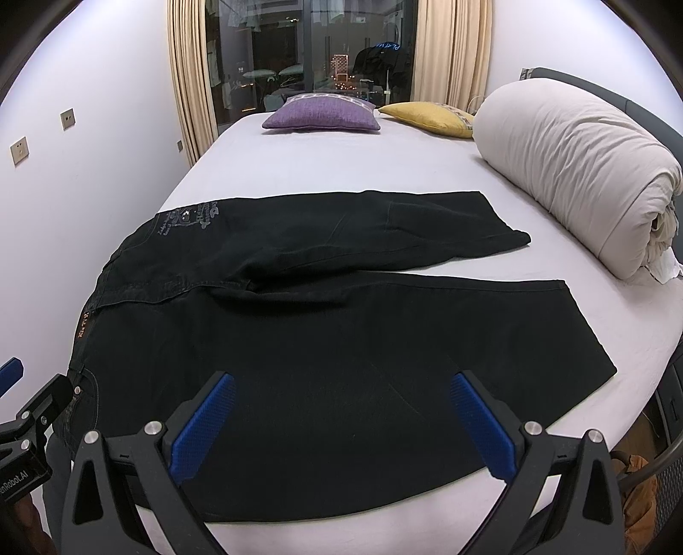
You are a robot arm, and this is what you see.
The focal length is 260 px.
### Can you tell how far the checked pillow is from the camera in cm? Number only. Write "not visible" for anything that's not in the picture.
not visible

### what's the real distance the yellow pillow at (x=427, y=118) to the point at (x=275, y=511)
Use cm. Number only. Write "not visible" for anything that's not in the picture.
122.4

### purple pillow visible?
Yes

